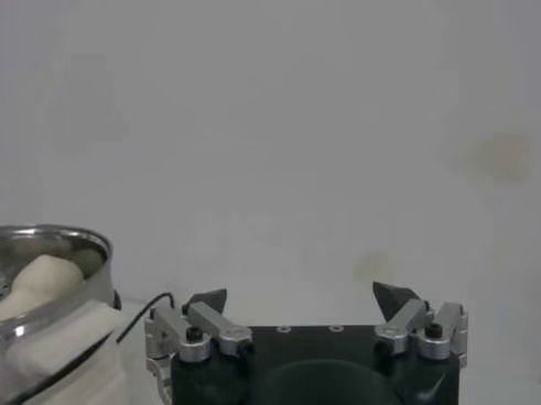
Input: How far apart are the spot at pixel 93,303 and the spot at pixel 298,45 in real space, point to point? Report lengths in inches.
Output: Roughly 15.9 inches.
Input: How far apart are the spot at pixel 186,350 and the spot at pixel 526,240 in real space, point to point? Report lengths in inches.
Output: Roughly 19.5 inches.
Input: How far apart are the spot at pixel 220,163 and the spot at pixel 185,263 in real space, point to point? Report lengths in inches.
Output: Roughly 7.9 inches.
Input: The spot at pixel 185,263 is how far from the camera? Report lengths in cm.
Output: Its depth is about 65.8 centimeters.
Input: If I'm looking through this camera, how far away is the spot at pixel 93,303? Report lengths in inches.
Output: Roughly 13.8 inches from the viewpoint.
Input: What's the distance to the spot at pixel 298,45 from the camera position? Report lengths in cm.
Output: Approximately 50.1 centimeters.
